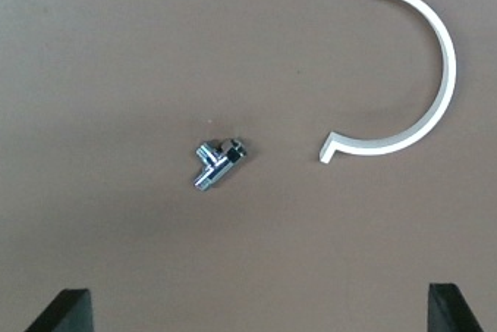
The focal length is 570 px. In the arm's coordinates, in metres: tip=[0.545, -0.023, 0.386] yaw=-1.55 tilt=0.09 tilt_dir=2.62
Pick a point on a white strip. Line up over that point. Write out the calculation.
White strip: at (364, 147)
Going straight down, the gripper lands at: (306, 83)
Gap right in the image ≈ 0.054 m
Gap up in the image ≈ -0.060 m
Image right, in the arm's axes = (cos(yaw), sin(yaw)) = (cos(-1.55), sin(-1.55)) = (0.021, -1.000)
Image up, in the arm's axes = (-sin(yaw), cos(yaw)) = (1.000, 0.021)
Move = gap right × image right + gap up × image up = 0.054 × (0.021, -1.000) + (-0.060) × (1.000, 0.021) = (-0.059, -0.055) m
Goal = tip + move = (0.545, -0.023) + (-0.059, -0.055) = (0.486, -0.078) m
Length of the move = √((-0.059)² + (-0.055)²) = 0.081 m
Lined up already (within 0.02 m)? 0.081 ≥ 0.02, so no
